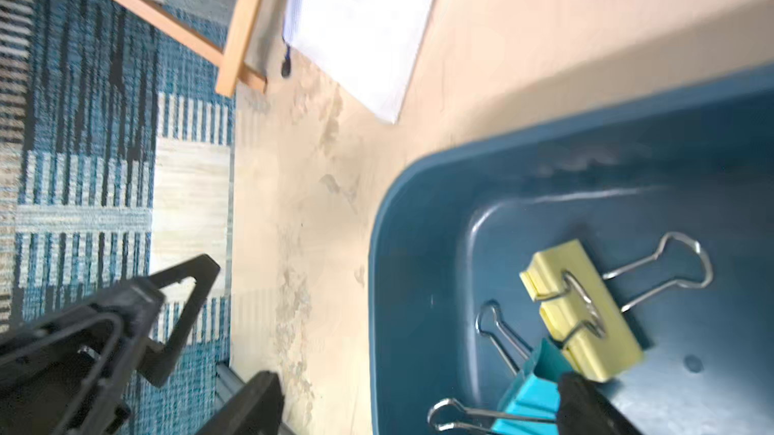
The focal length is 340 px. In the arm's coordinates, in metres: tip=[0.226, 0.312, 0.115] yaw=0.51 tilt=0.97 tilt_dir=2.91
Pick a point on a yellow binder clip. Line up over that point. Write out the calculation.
Yellow binder clip: pixel (564, 280)
Going straight down, the gripper lands at: (557, 341)
Gap right in the image ~ 0.005 m
Gap up in the image ~ 0.026 m
Image right, in the arm's axes = (cos(yaw), sin(yaw)) = (cos(0.51), sin(0.51)) = (0.873, 0.488)
Image up, in the arm's axes = (-sin(yaw), cos(yaw)) = (-0.488, 0.873)
Move = gap right * image right + gap up * image up = 0.005 * (0.873, 0.488) + 0.026 * (-0.488, 0.873) = (-0.008, 0.025) m
Target = tip + move = (0.226, 0.312) + (-0.008, 0.025) = (0.218, 0.337) m
Length of the move = sqrt((-0.008)**2 + 0.025**2) = 0.026 m
Lined up already (within 0.02 m)? 0.026 >= 0.02, so no
